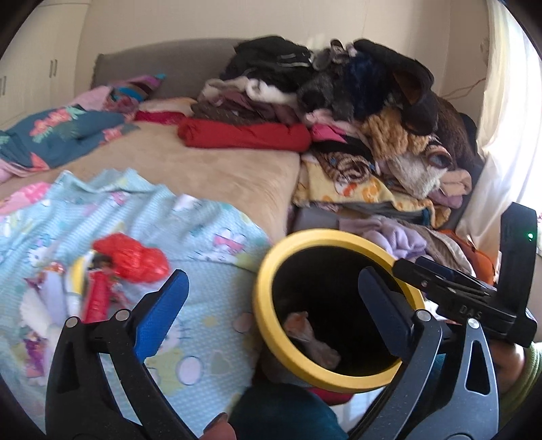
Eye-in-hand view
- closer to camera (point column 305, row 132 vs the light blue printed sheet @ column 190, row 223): the light blue printed sheet @ column 190, row 223
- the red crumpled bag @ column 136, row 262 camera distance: 20.5cm
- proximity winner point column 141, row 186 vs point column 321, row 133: point column 141, row 186
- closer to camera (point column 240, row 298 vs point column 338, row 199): point column 240, row 298
